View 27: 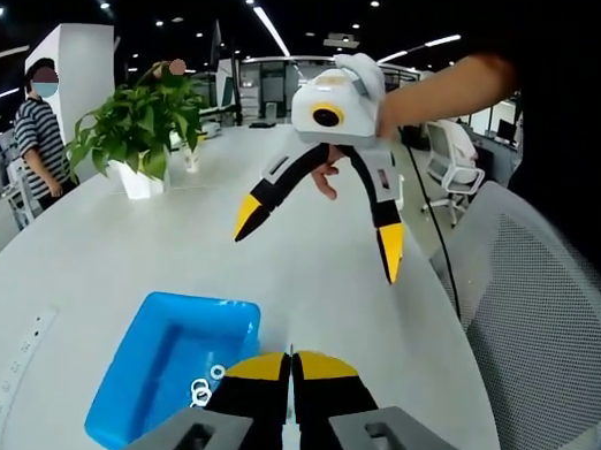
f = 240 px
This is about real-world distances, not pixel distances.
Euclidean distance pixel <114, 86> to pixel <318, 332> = 12 ft.
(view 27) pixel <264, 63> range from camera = 16 ft.
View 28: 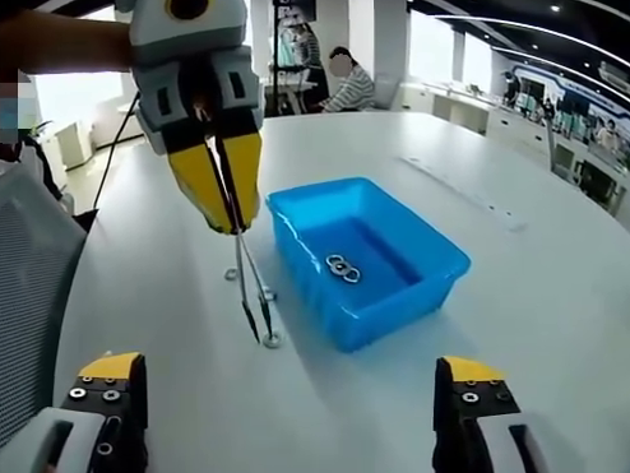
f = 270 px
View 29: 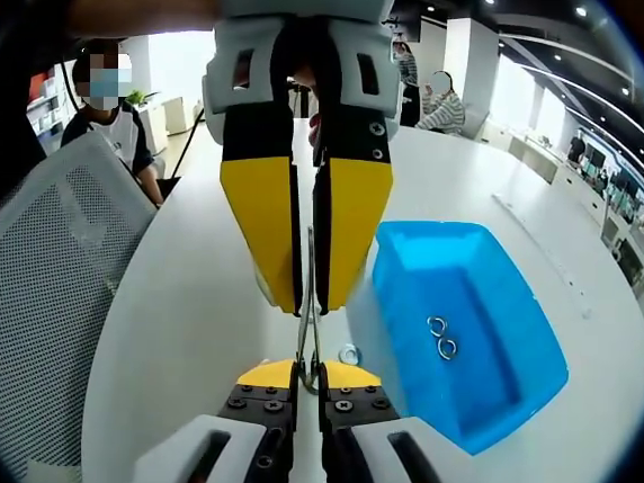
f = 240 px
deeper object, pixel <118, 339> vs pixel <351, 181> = Pixel <118, 339>.
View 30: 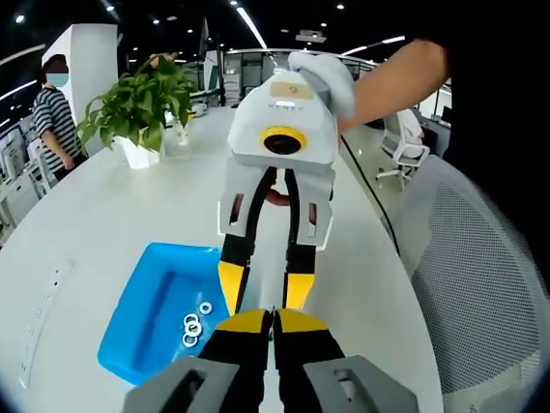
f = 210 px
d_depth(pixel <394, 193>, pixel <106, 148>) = 4 ft.
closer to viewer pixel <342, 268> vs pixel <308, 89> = Pixel <308, 89>.
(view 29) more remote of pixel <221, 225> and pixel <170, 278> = Pixel <221, 225>.
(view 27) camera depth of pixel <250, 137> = 4 ft.
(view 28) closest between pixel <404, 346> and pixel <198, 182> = Pixel <198, 182>.
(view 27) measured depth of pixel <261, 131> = 4 ft.
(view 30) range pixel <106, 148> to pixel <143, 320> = 4 ft.
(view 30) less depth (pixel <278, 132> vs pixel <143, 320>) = Pixel <278, 132>.
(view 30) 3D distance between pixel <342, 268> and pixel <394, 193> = 7 ft.
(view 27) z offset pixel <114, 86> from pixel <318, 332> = 6 ft.
